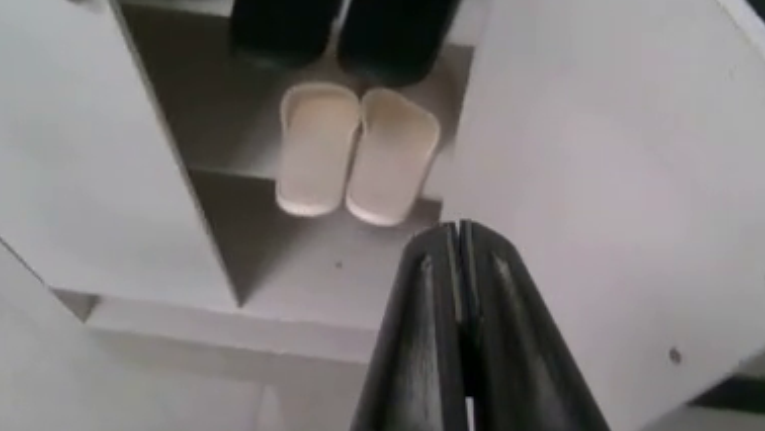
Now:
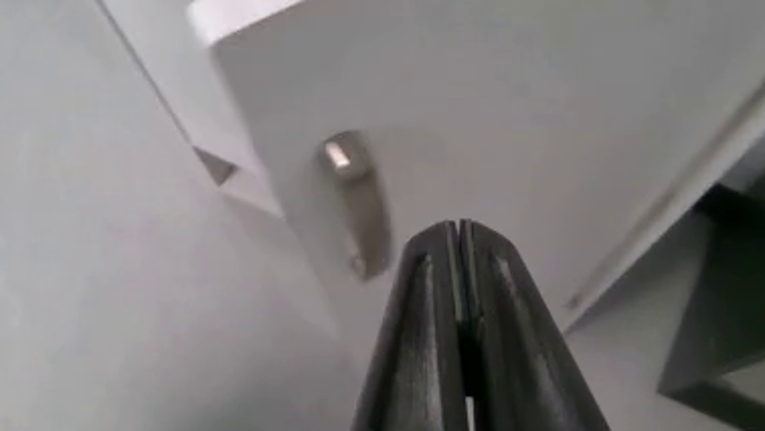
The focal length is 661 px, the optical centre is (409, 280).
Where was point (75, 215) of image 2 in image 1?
out of view
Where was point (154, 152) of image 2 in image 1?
[10, 308]
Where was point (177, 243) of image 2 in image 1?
[54, 388]
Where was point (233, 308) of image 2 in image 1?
out of view
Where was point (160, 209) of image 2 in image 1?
[29, 360]
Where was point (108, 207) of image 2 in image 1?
out of view
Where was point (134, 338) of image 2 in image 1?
out of view
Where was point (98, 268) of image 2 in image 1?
out of view
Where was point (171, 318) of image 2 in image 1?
out of view
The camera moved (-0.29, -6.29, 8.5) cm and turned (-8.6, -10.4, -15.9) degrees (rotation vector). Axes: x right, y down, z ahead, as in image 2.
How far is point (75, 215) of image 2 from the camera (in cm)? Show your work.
Match in image 1: out of view, so can't triangulate
Estimated depth: about 101.5 cm
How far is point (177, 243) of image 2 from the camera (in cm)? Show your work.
Match in image 1: (54, 388)
Lens distortion: small
Without the rotation = (54, 388) rotated by (8.6, 10.4, 15.9) degrees = (195, 207)
Parallax in y = 207 - 243 = -36 px
Pixels from centre = 207 - 280 = -73 px
Depth = (focal length * move down - pixels from centre * move ahead) / parallax = (661 * (-6.29) - (-73) * 8.5) / (-36) = (-4157.69 - (-620.5)) / (-36) = -3537.19 / (-36) = 98.3 cm
